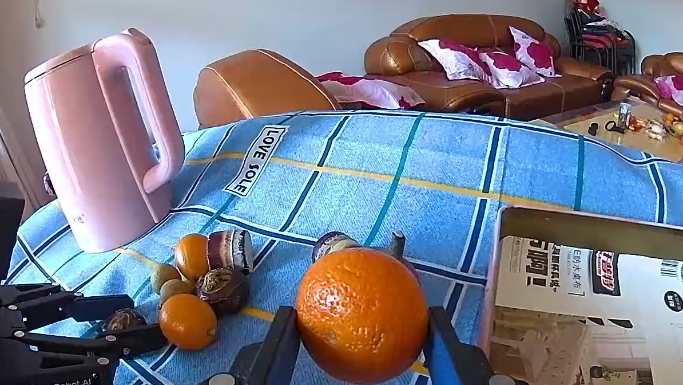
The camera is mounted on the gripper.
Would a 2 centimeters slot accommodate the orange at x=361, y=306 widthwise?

no

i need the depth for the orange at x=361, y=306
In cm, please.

10.3 centimeters

